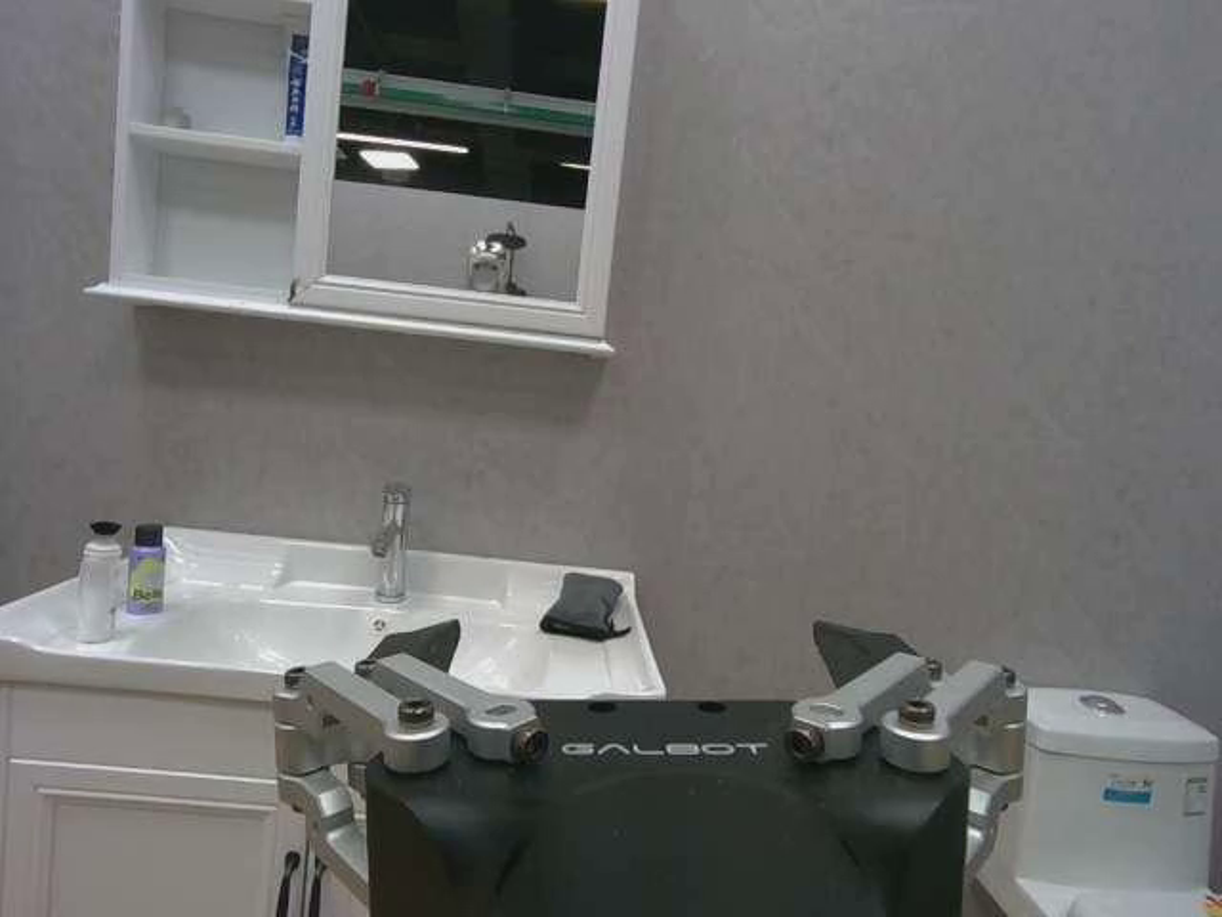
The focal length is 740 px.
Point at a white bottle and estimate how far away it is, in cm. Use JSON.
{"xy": [100, 587], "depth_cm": 89.2}
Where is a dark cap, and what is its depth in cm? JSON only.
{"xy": [149, 530], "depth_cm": 99.3}
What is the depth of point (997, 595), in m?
1.33
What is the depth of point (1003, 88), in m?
1.23
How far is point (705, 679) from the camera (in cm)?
132.3
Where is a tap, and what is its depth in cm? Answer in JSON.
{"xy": [388, 545], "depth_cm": 116.7}
